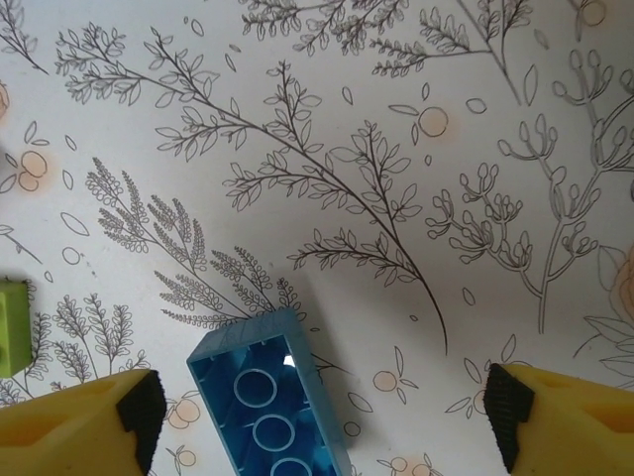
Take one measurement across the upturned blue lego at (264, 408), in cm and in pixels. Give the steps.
True size ≈ 3.5 cm
Edges: (216, 428), (322, 386)
Size in pixels = sqrt((322 - 216)^2 + (428 - 386)^2) = 114 px
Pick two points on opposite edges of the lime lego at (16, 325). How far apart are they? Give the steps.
True size ≈ 3.2 cm
Edges: (16, 280), (16, 373)
Size in pixels = 373 - 280 = 93 px
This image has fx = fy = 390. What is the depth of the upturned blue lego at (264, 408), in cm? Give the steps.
Depth = focal length * true size / size in pixels = 390 * 3.5 / 114 = 12.0 cm
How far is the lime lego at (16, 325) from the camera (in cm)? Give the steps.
Depth = focal length * true size / size in pixels = 390 * 3.2 / 93 = 13.4 cm
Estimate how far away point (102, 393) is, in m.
0.08
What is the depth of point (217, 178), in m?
0.13
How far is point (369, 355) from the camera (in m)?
0.14
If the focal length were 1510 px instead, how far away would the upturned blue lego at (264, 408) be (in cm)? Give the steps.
Depth = focal length * true size / size in pixels = 1510 * 3.5 / 114 = 46.4 cm
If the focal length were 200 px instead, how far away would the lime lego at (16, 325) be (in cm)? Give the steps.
Depth = focal length * true size / size in pixels = 200 * 3.2 / 93 = 6.9 cm
